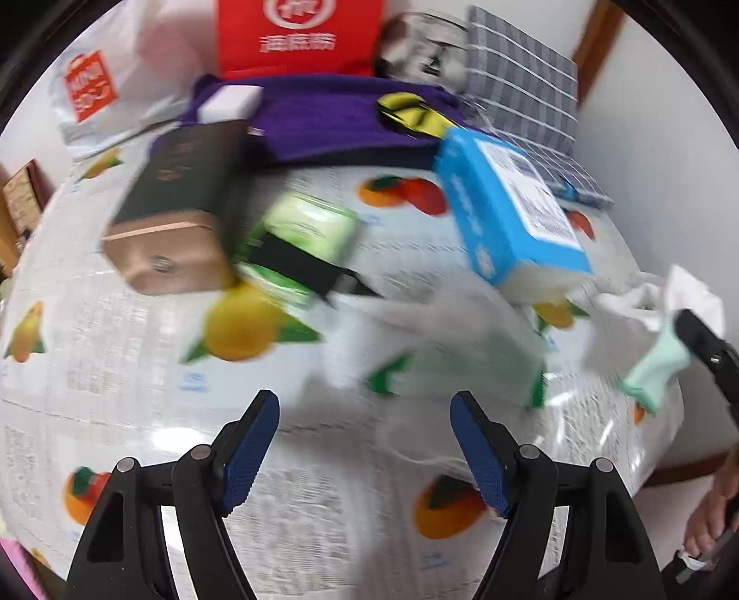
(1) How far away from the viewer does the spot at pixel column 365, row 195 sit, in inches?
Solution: 8.8
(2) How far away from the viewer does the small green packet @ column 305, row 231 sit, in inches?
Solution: 6.7
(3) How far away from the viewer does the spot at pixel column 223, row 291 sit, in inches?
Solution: 6.6
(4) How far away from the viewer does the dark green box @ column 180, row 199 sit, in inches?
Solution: 4.7
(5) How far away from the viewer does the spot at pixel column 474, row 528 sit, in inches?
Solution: 5.0
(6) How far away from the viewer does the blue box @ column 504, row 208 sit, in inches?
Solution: 6.4
